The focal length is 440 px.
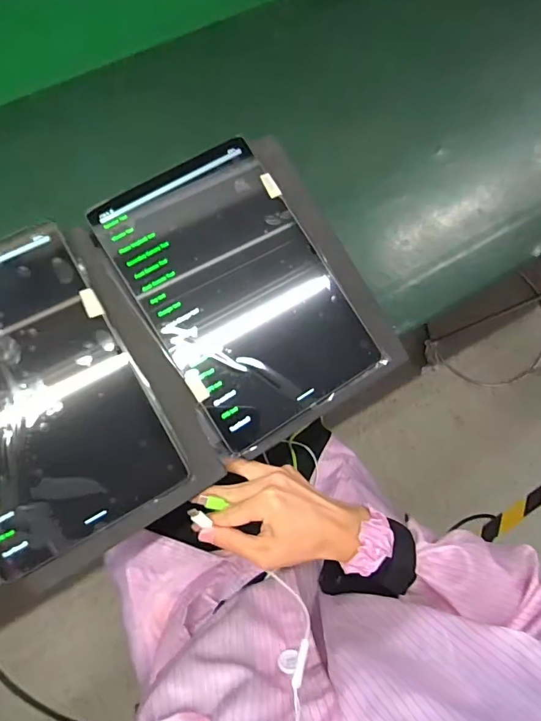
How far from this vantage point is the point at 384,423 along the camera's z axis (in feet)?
3.933

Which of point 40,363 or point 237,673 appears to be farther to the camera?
point 40,363

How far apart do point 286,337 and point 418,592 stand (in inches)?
9.84

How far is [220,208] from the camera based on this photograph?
0.405 meters

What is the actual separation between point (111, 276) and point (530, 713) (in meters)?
0.413

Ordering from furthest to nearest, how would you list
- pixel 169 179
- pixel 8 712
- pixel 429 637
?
pixel 8 712, pixel 169 179, pixel 429 637

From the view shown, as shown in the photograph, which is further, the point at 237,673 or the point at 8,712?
the point at 8,712

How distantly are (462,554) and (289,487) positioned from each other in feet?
0.505

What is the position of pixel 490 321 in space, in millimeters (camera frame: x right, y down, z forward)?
(592, -105, 1181)

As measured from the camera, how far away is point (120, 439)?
37.2 centimetres

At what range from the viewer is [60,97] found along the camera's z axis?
456 mm

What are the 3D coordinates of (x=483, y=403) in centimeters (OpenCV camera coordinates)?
(59.9, 12.1, 123.4)

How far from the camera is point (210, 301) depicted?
0.395m

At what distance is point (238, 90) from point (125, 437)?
416mm

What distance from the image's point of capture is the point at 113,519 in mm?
364

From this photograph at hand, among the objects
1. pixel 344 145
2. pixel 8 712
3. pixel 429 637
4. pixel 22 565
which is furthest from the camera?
pixel 8 712

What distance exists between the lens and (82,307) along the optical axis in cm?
37.7

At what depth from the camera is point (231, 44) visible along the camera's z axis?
0.487 metres

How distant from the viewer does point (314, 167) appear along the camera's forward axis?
55.3 cm

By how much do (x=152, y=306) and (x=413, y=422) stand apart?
38.96 inches

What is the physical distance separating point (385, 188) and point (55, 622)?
1136mm

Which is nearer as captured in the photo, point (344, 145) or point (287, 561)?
point (287, 561)

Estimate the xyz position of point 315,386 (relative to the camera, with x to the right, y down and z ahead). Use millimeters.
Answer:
(41, 24, 401)
